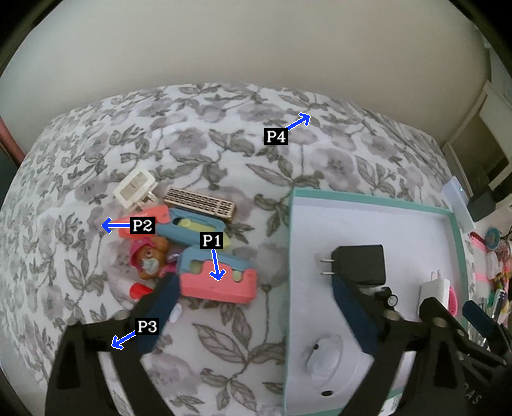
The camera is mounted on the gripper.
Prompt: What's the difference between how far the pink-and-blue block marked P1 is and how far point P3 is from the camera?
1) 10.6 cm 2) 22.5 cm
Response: 1

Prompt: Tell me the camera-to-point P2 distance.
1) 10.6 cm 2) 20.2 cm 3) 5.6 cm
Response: 2

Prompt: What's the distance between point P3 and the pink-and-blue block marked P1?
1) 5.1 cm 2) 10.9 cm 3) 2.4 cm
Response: 2

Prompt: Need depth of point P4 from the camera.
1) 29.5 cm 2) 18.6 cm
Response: 1

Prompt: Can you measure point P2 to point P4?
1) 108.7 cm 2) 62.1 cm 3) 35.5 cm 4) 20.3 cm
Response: 3

